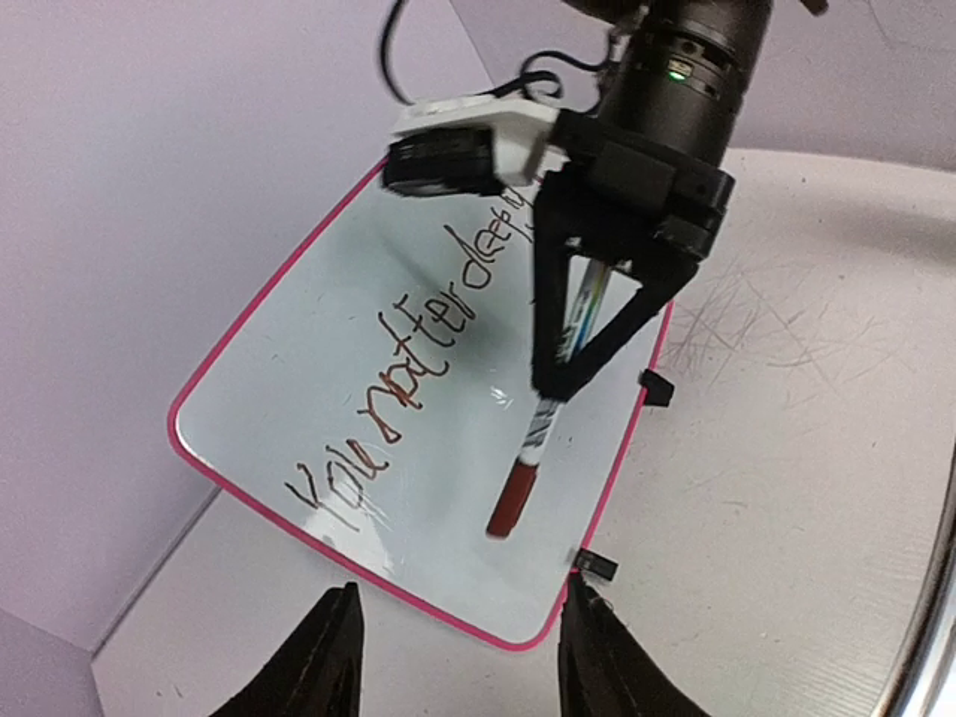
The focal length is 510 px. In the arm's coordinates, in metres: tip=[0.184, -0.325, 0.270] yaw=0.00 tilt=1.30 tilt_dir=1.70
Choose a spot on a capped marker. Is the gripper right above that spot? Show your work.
Capped marker: at (526, 463)
Spot straight below the gripper: (633, 710)
Error right in the image ~ -0.009 m
Error up in the image ~ 0.093 m
Image right, in the arm's axes = (cos(yaw), sin(yaw)) = (cos(0.00), sin(0.00)) = (1.000, 0.000)
Image up, in the arm's axes = (-sin(yaw), cos(yaw)) = (0.000, 1.000)
Move = error right * image right + error up * image up = -0.009 * (1.000, 0.000) + 0.093 * (0.000, 1.000) = (-0.009, 0.093) m
New position = tip + move = (0.184, -0.325) + (-0.009, 0.093) = (0.175, -0.232) m
Length of the move = sqrt((-0.009)**2 + 0.093**2) = 0.093 m
Lined up (within 0.02 m)? 0.093 >= 0.02, so no
